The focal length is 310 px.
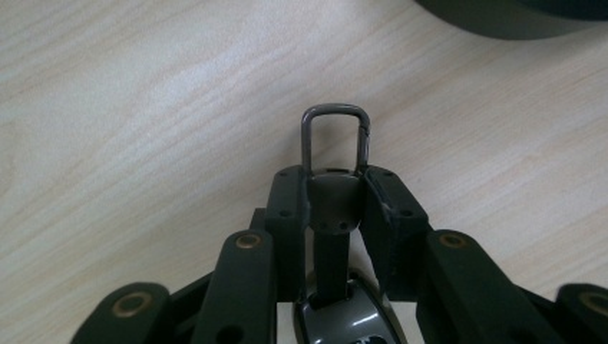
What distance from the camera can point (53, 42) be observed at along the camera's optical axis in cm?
10.4

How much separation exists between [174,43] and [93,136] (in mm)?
45

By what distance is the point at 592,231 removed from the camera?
140 millimetres

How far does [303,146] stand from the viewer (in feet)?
0.29

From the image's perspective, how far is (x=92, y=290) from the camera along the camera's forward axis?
0.410 feet

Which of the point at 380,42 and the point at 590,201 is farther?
the point at 590,201

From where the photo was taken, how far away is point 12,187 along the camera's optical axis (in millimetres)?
113

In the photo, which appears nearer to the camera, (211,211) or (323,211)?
(323,211)

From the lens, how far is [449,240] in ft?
0.24

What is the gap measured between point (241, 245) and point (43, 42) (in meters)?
0.10

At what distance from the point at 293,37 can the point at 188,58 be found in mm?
38

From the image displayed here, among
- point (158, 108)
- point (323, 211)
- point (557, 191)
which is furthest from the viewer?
point (557, 191)

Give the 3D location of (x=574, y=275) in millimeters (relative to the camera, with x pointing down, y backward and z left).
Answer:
(48, -144, -126)

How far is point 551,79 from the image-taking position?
123 mm

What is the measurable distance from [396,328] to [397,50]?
9.4cm

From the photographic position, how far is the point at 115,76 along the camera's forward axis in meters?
0.11

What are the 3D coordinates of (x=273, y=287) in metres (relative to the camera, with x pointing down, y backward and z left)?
(0.022, -0.061, 0.006)

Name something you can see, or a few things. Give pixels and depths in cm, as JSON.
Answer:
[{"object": "dark key fob", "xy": [334, 215], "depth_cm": 9.1}, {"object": "table", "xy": [144, 108], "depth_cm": 11.1}]
